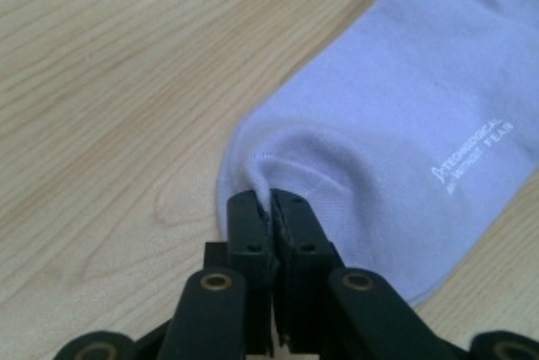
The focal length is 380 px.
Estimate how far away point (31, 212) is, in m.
0.12
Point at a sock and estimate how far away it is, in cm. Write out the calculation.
Pixel: (406, 132)
Edge pixels: (331, 45), (504, 205)
Apparent size = √((504 - 331)² + (205 - 45)²) = 236 px
Physical size ≈ 8.0 cm
Distance = focal length × physical size / apparent size = 380 × 8.0 / 236 = 12.9 cm
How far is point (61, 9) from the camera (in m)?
0.15
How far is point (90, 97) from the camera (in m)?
0.13
